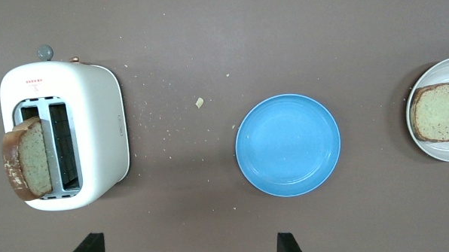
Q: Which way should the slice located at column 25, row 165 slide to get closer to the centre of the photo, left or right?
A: Right.
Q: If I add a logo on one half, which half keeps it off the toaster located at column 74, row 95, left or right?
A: Right.
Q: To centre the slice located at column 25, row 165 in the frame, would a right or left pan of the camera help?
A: Left.
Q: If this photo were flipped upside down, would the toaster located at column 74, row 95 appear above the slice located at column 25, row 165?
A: No.
